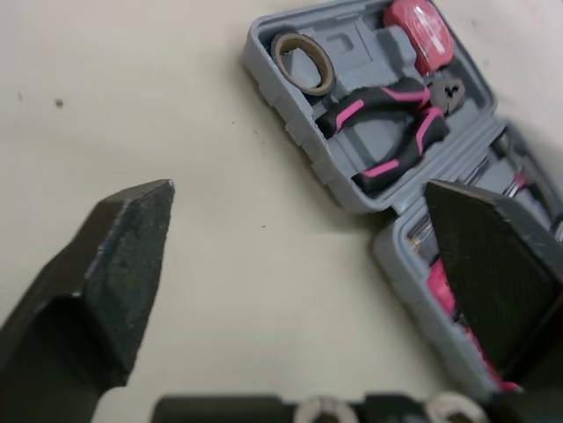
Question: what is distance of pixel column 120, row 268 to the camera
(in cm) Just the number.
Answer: 6.5

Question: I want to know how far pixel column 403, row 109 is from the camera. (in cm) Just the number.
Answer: 23.1

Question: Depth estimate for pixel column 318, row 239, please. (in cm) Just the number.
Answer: 18.2

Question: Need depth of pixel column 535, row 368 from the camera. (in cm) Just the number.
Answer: 6.1

